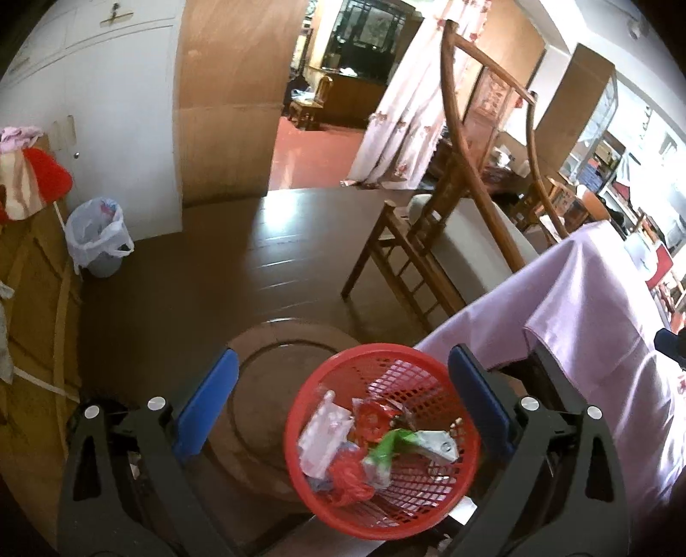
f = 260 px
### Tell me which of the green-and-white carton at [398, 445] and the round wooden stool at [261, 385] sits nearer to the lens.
It's the green-and-white carton.

